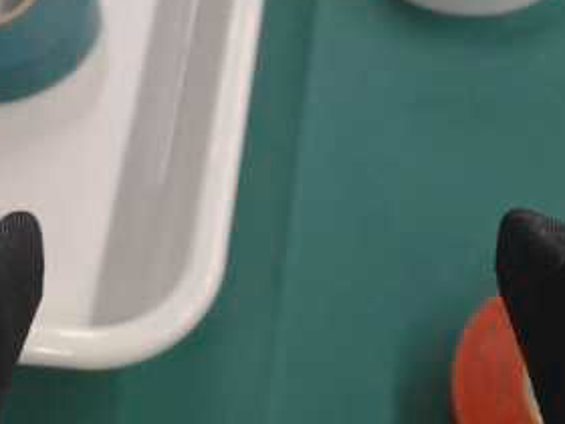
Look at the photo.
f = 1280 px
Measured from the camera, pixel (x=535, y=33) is 43.3 cm away.
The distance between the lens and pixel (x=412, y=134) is 41.2 cm.
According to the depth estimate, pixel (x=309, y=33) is 43.6 cm from the camera.
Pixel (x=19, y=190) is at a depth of 40.0 cm.
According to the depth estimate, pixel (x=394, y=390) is 36.3 cm from the camera.
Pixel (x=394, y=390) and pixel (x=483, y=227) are 6.2 cm apart.
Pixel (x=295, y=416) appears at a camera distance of 35.9 cm.
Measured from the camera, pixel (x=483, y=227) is 39.3 cm away.
